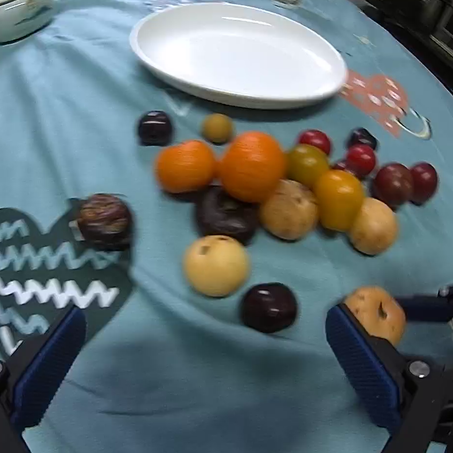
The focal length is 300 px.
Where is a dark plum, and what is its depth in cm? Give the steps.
Location: (269, 314)
Edges: (238, 308), (298, 308)
Apparent span = 298 - 238 = 60 px
True span ≈ 3.6 cm
Distance from the camera = focal length × true span / apparent span = 300 × 3.6 / 60 = 18.0 cm
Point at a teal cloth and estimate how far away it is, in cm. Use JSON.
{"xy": [185, 423], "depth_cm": 14.3}
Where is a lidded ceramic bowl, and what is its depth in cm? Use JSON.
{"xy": [17, 11], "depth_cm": 30.2}
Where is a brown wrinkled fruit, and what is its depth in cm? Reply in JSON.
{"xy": [104, 221], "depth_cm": 18.4}
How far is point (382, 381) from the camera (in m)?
0.065
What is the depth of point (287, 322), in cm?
16.5
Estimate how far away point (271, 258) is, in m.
0.201
